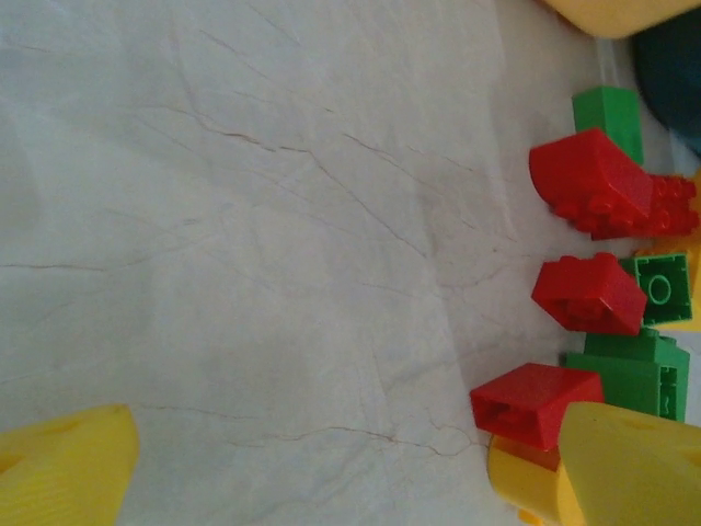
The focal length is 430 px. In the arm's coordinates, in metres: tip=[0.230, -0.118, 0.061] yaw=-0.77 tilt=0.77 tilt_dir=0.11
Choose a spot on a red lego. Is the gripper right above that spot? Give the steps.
Red lego: at (519, 406)
Spot straight below the gripper: (268, 395)
Offset right in the picture: about 0.084 m
Offset up in the picture: about -0.008 m
Picture right, in the arm's axes = (cos(yaw), sin(yaw)) = (cos(-0.77), sin(-0.77)) = (0.718, -0.696)
Picture up, in the arm's axes = (-sin(yaw), cos(yaw)) = (0.696, 0.718)
Move = offset right * picture right + offset up * picture up = 0.084 * (0.718, -0.696) + (-0.008) * (0.696, 0.718) = (0.055, -0.064) m
New position = tip + move = (0.230, -0.118) + (0.055, -0.064) = (0.285, -0.182) m
Distance to move = sqrt(0.055^2 + (-0.064)^2) = 0.084 m
Lined up (within 0.02 m)? 0.084 >= 0.02, so no
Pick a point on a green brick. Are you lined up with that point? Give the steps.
Green brick: at (609, 109)
Spot straight below the gripper: (268, 395)
Offset right in the picture: about 0.163 m
Offset up in the picture: about 0.123 m
Picture right, in the arm's axes = (cos(yaw), sin(yaw)) = (cos(-0.77), sin(-0.77)) = (0.718, -0.696)
Picture up, in the arm's axes = (-sin(yaw), cos(yaw)) = (0.696, 0.718)
Move = offset right * picture right + offset up * picture up = 0.163 * (0.718, -0.696) + 0.123 * (0.696, 0.718) = (0.203, -0.025) m
New position = tip + move = (0.230, -0.118) + (0.203, -0.025) = (0.433, -0.143) m
Distance to move = sqrt(0.203^2 + (-0.025)^2) = 0.205 m
Lined up (within 0.02 m)? 0.205 >= 0.02, so no
